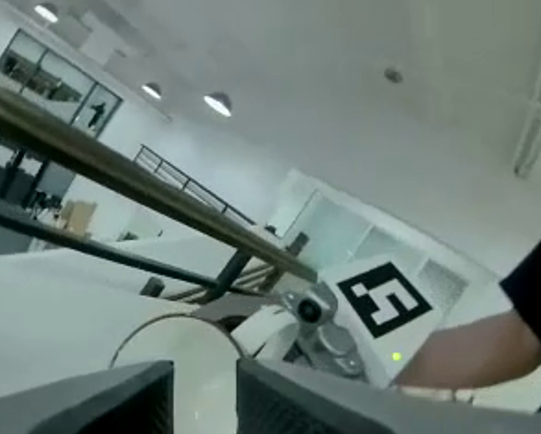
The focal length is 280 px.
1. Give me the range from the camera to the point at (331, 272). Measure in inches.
9.3 in, roughly.
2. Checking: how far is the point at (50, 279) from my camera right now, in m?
Roughly 0.434 m from the viewpoint.
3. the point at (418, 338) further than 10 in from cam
Nope.
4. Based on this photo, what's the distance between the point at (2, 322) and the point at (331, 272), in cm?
~42.9 cm
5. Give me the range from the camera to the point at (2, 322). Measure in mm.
Its depth is about 260 mm.
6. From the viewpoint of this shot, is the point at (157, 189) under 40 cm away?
Nope.
